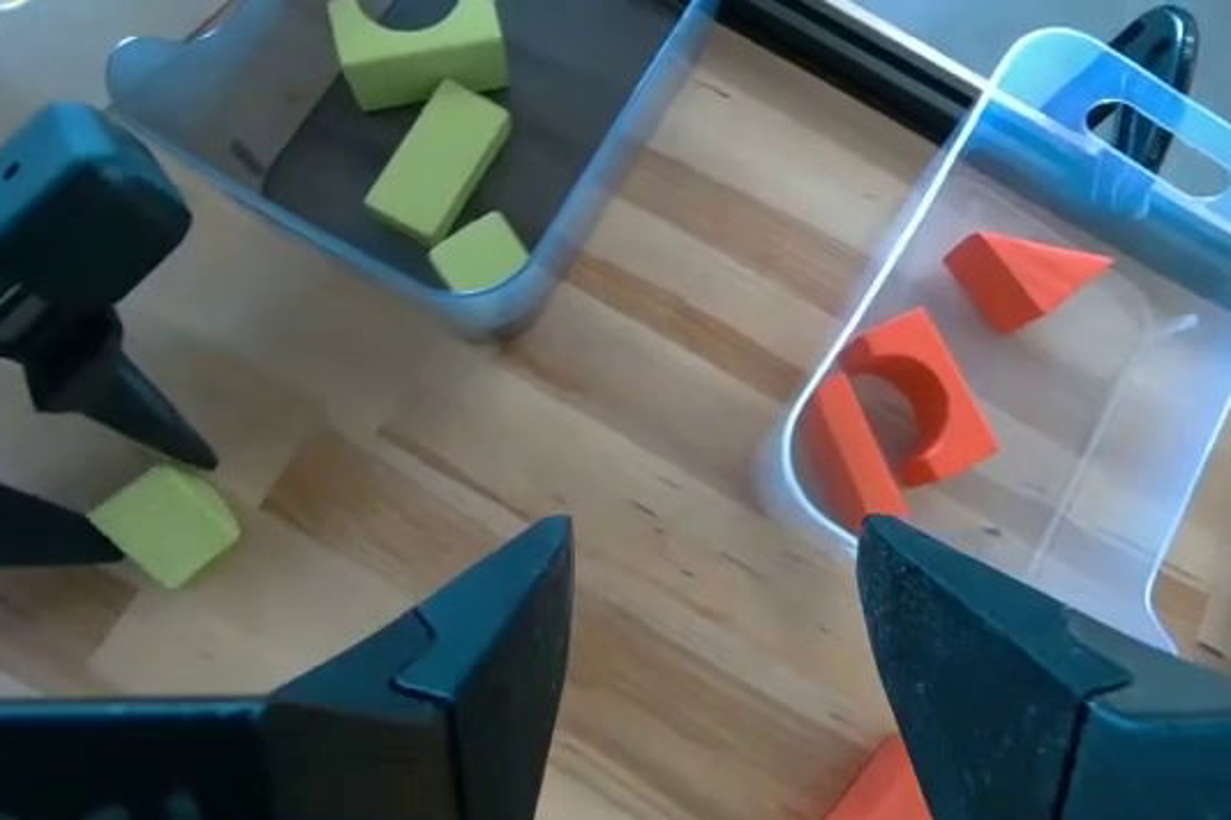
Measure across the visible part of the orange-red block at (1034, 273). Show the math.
True size ≈ 3.4 cm
Endpoints: (1007, 235), (1059, 306)
Apparent size = √((1059 − 1007)² + (306 − 235)²) = 88 px
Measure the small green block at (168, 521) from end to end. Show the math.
True size ≈ 3.4 cm
Endpoints: (128, 555), (210, 488)
Apparent size = √((210 − 128)² + (555 − 488)²) = 106 px
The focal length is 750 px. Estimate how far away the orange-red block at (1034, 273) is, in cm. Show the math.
Depth = focal length × true size / apparent size = 750 × 3.4 / 88 = 29.0 cm
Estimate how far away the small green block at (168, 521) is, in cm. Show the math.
Depth = focal length × true size / apparent size = 750 × 3.4 / 106 = 24.1 cm
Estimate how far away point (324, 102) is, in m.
0.30
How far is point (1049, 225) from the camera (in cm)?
33.0
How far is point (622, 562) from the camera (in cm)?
28.2
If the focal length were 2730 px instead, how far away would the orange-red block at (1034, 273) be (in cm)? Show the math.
Depth = focal length × true size / apparent size = 2730 × 3.4 / 88 = 105.5 cm
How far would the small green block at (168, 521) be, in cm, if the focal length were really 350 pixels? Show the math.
Depth = focal length × true size / apparent size = 350 × 3.4 / 106 = 11.2 cm
